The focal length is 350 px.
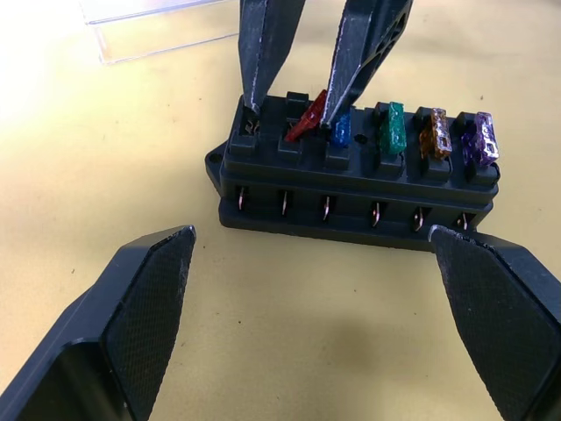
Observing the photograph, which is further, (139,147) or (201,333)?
(139,147)

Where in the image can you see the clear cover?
(157, 31)

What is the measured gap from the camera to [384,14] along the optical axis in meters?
0.096

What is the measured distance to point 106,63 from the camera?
0.187m

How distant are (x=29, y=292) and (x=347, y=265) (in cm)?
11.4

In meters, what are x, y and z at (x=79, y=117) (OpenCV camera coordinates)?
(-0.099, -0.045, 0.165)

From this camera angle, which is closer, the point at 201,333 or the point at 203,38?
the point at 201,333

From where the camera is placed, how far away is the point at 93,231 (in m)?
0.131

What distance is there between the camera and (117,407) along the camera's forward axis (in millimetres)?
60

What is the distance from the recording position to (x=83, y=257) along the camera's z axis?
12.5 centimetres

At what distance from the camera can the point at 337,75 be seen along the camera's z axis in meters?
0.103

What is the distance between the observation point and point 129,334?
0.202ft

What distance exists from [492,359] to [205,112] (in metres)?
0.150

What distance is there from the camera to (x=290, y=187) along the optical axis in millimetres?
123

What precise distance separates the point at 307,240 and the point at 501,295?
0.075 metres

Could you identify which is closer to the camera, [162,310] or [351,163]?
[162,310]

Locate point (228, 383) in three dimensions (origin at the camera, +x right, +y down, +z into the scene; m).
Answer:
(-0.017, 0.054, 0.105)

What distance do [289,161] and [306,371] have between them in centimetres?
6.9
